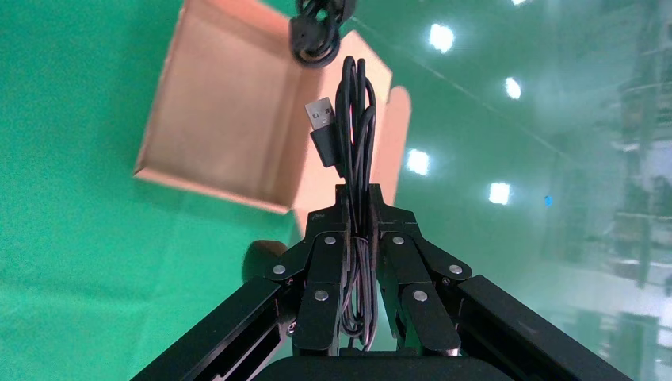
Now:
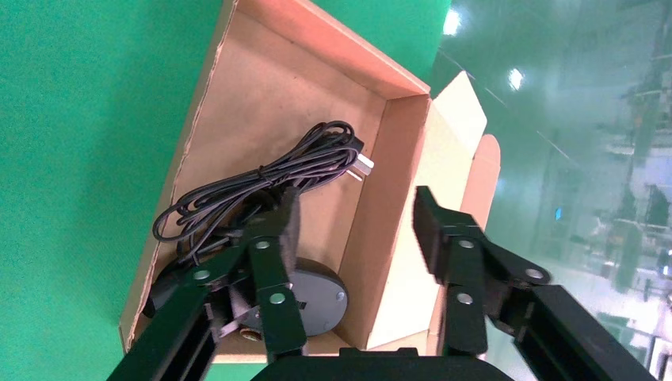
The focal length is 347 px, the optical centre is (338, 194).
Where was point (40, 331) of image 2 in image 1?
[93, 176]
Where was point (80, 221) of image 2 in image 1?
[112, 117]
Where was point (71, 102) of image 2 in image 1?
[107, 53]
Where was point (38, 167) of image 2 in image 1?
[91, 86]
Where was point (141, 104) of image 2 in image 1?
[143, 56]
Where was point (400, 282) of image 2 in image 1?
[320, 173]
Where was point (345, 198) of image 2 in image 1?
[280, 122]
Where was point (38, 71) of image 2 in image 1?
[90, 37]
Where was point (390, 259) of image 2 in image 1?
[307, 153]
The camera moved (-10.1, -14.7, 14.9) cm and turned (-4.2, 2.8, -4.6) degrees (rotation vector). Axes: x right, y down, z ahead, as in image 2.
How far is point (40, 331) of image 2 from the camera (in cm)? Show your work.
In image 1: (93, 176)
Lens distortion: small
Without the rotation = (93, 176) rotated by (4.2, -2.8, 4.6) degrees = (68, 128)
Disparity in y = 128 - 331 = -203 px
Pixels from centre = 128 - 194 = -66 px
Depth = (focal length × move down - pixels from centre × move ahead) / disparity = (347 × (-14.7) - (-66) × 14.9) / (-203) = (-5100.9 - (-983.4)) / (-203) = -4117.5 / (-203) = 20.3 cm
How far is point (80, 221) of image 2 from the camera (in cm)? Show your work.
In image 1: (112, 117)
Lens distortion: small
Without the rotation = (112, 117) rotated by (4.2, -2.8, 4.6) degrees = (90, 67)
Disparity in y = 67 - 221 = -154 px
Pixels from centre = 67 - 194 = -127 px
Depth = (focal length × move down - pixels from centre × move ahead) / disparity = (347 × (-14.7) - (-127) × 14.9) / (-154) = (-5100.9 - (-1892.3)) / (-154) = -3208.6 / (-154) = 20.8 cm
